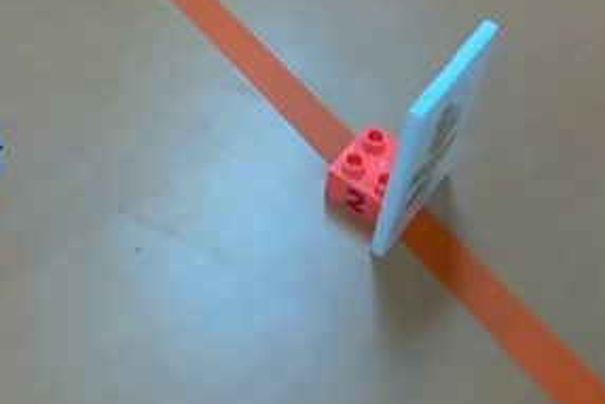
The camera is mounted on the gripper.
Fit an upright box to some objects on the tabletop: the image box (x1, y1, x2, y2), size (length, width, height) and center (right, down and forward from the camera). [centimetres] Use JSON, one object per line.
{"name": "white tile", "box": [370, 21, 499, 256], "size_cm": [6.2, 1.3, 9.1], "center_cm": [4.7, -1.5, 32.4]}

